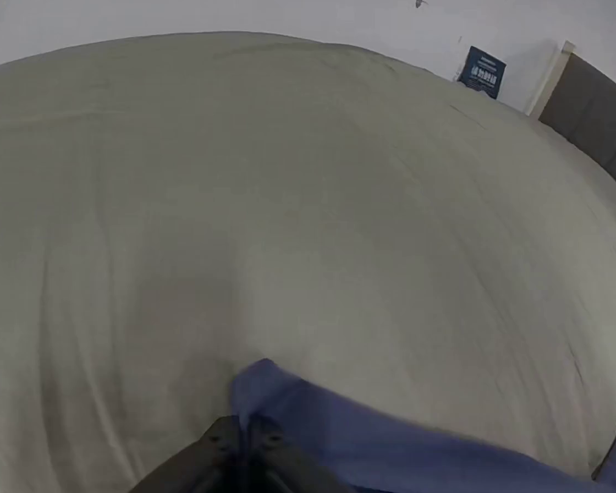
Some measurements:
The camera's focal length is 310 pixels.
**Need the farther of the surface at [215, 124] and the surface at [147, 179] from the camera.**
The surface at [215, 124].

**Need the farther of the surface at [49, 86] and the surface at [263, 37] from the camera.**
The surface at [263, 37].

**Need the farther of the surface at [408, 231] and the surface at [247, 24] from the camera.**
The surface at [247, 24].

